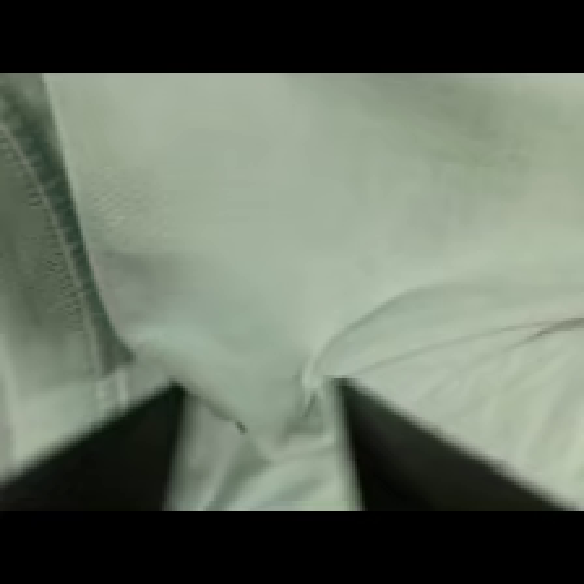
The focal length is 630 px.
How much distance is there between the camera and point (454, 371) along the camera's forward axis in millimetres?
232

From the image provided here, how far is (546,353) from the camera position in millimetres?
250

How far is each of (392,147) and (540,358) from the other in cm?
11.4

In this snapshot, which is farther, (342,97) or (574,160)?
(574,160)

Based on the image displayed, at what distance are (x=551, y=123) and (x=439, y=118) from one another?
49 millimetres

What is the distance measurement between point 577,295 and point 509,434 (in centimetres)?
6.2

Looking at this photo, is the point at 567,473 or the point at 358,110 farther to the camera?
the point at 567,473

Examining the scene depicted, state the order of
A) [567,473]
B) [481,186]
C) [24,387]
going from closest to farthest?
[24,387], [481,186], [567,473]

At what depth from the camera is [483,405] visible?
0.24m

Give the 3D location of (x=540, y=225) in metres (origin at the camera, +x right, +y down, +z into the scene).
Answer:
(0.098, -0.028, 0.228)

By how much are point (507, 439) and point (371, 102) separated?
0.15 meters

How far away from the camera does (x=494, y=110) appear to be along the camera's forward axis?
0.675 ft

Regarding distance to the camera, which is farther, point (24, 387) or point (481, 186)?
point (481, 186)

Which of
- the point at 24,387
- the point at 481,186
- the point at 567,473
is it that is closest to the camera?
the point at 24,387

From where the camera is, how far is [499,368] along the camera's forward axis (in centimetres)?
24.2

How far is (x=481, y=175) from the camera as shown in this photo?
211mm

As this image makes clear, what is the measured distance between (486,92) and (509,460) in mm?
149

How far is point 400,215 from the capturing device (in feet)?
0.67

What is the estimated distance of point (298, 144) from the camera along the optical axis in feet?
0.59

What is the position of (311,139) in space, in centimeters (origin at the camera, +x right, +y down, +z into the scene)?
(1.2, -4.7, 18.2)

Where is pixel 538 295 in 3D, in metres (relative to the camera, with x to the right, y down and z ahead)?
(0.101, -0.002, 0.237)

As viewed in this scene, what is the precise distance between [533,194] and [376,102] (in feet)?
0.24

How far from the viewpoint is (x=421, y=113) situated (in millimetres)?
194
